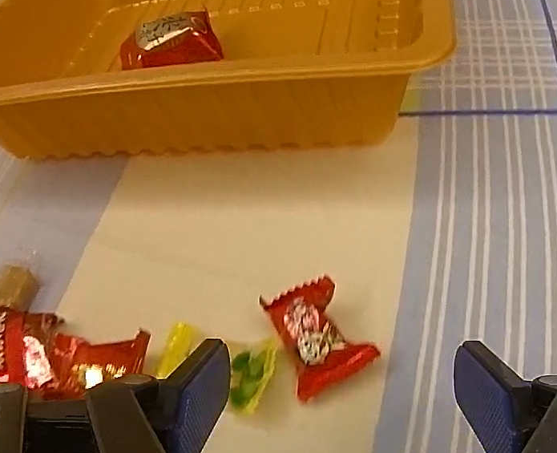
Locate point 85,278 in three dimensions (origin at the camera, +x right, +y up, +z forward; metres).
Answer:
(-0.089, -0.024, 0.264)

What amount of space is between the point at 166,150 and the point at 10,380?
0.457 ft

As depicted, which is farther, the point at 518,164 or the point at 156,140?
the point at 156,140

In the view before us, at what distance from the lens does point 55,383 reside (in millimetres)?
215

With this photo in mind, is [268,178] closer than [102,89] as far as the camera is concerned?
No

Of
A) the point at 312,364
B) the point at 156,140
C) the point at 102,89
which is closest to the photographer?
the point at 312,364

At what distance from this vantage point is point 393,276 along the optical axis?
0.227 meters

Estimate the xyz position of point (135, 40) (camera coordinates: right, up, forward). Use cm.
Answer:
(-8.1, 10.2, 31.6)

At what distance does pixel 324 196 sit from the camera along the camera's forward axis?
26.1 centimetres

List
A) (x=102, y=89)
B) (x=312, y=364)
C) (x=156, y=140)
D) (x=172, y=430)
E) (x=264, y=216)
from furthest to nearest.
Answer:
(x=156, y=140)
(x=264, y=216)
(x=102, y=89)
(x=312, y=364)
(x=172, y=430)

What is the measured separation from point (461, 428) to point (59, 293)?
0.599 feet

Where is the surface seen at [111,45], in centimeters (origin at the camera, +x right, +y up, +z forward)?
(-11.5, 12.2, 38.5)

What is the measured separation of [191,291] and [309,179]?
7.3cm

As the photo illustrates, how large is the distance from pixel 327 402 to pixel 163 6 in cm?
31.3

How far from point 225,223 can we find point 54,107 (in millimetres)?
99

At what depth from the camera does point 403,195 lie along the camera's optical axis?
0.252 meters

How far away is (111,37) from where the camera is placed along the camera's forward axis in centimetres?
39.2

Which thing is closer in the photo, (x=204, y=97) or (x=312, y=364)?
(x=312, y=364)

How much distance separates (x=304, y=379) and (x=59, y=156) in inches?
7.74

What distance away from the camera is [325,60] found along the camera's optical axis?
0.695 ft

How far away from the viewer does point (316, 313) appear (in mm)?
204

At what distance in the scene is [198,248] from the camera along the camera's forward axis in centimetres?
25.9

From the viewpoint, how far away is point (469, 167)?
0.827ft
